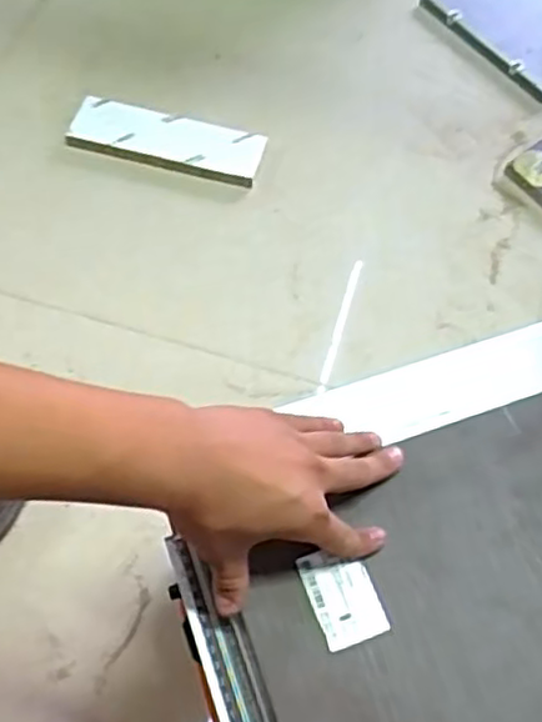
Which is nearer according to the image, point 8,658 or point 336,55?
point 8,658

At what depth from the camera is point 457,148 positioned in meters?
1.092

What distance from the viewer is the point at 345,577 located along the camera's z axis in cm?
50.8

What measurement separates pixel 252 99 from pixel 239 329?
0.366 meters

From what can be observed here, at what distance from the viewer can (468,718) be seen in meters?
0.470

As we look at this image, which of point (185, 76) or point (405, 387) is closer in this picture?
point (405, 387)

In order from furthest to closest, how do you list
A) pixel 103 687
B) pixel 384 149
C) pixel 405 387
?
pixel 384 149
pixel 103 687
pixel 405 387

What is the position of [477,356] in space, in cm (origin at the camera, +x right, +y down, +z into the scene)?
(15.7, -0.3, 60.3)

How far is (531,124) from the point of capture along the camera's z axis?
3.663 ft

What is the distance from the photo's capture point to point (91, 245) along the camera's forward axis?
993mm

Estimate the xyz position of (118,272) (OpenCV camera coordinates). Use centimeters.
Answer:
(-18.7, -10.8, 97.8)

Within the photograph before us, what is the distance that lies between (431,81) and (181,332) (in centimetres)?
54.4

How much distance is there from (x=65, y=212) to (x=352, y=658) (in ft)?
2.333

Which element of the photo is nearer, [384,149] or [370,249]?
[370,249]

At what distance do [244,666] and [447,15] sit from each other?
1.050 metres

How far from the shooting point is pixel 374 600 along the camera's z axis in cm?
50.3

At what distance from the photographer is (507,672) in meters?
0.484

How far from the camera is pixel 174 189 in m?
1.039

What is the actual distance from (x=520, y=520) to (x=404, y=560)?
85 millimetres

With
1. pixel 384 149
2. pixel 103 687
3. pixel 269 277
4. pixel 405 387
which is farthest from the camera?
pixel 384 149

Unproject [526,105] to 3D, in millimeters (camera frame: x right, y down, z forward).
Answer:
(371, -371, 1143)

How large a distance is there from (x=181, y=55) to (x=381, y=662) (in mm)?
920

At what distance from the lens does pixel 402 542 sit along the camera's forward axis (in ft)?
1.699
